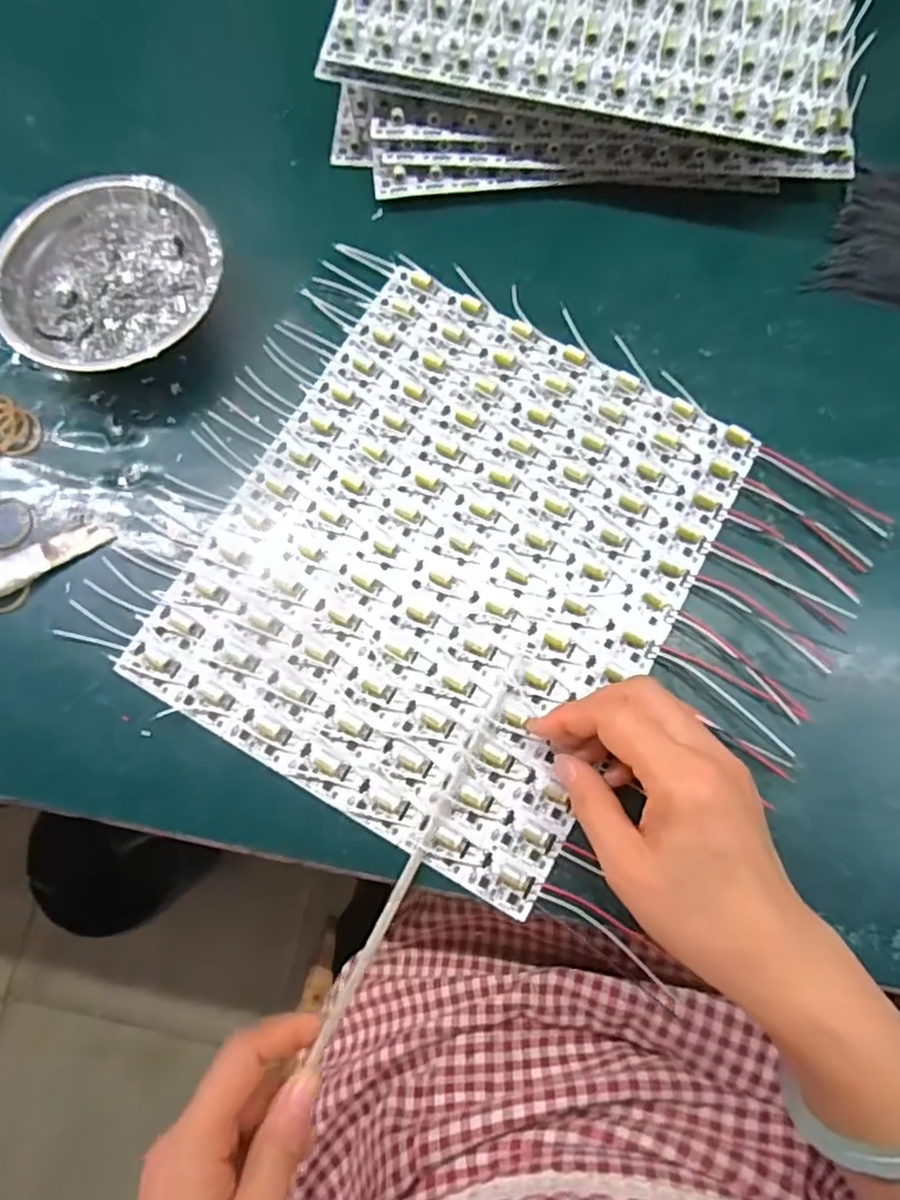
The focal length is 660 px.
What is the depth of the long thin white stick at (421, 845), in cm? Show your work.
Edge pixels: (518, 660), (307, 1066)
True size ≈ 22.3 cm
Size in pixels = sqrt((518 - 307)^2 + (1066 - 660)^2) = 458 px
Depth = focal length * true size / size in pixels = 660 * 22.3 / 458 = 32.1 cm
